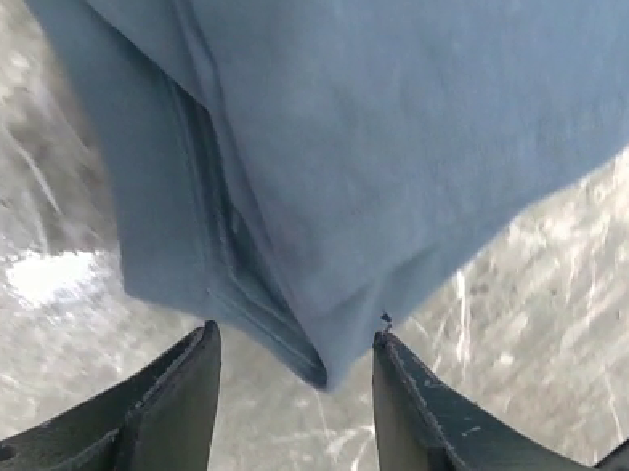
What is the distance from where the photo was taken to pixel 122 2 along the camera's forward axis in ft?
0.52

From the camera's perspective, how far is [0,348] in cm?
18.6

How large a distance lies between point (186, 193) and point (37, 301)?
56 mm

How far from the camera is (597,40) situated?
19.7 cm

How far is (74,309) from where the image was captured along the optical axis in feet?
0.62

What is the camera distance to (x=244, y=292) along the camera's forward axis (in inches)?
7.54

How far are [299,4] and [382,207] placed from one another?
61mm

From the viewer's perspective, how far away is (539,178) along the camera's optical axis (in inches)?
8.30

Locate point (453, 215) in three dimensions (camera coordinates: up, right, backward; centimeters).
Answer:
(0.6, 4.5, -20.2)

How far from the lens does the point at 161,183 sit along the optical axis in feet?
0.59

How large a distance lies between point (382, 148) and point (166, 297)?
79 mm

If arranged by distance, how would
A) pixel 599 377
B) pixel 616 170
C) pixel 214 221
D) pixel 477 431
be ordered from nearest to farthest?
pixel 477 431 → pixel 214 221 → pixel 616 170 → pixel 599 377

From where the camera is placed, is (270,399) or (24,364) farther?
(270,399)

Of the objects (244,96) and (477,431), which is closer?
(477,431)

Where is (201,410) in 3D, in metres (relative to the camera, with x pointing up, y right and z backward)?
(-0.036, -0.023, -0.128)

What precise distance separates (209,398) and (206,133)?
7.5cm

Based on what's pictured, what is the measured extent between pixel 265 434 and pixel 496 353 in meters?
0.10

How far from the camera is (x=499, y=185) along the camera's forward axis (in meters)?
0.20

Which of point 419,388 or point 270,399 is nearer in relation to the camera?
point 419,388

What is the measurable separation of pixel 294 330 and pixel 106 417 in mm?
110

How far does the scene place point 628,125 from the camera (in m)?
0.22

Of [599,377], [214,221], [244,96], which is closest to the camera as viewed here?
[244,96]

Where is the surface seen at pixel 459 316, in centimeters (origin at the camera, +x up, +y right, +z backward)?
(-3.2, 5.7, -24.6)
